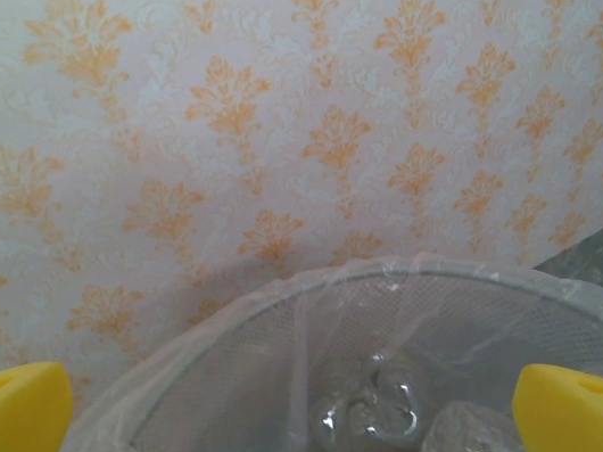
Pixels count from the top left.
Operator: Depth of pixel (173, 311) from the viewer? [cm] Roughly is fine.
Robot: 37 centimeters
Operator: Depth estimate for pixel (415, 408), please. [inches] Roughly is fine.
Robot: 10 inches
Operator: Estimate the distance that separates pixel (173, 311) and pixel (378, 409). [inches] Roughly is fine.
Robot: 8 inches
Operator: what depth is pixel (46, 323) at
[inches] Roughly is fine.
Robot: 13 inches
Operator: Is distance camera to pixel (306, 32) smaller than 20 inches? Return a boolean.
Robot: true
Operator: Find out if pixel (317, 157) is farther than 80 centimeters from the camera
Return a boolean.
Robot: false
